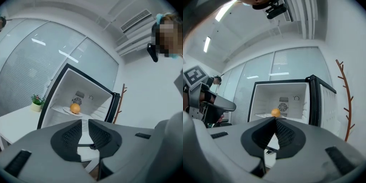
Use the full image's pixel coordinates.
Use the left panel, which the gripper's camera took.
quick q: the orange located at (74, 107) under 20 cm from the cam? Nope
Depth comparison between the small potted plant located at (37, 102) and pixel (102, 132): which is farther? The small potted plant located at (37, 102)
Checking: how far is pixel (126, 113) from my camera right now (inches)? 34.6 in
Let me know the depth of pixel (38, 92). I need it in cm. 51.7 cm
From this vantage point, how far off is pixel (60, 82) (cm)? 23.6 cm
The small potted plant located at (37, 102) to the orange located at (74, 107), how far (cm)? 47.7 cm
